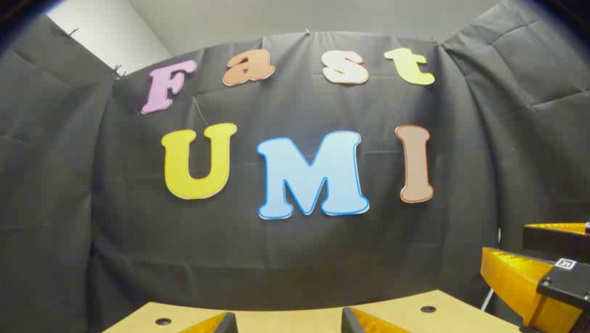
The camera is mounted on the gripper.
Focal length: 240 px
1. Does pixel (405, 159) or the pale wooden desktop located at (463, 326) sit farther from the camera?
pixel (405, 159)
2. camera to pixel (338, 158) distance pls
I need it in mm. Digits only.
854
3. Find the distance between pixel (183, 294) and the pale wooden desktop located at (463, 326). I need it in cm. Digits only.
102
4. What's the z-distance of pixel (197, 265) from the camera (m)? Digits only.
0.73
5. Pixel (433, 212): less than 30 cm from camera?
No
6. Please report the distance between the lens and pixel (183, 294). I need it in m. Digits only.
0.69
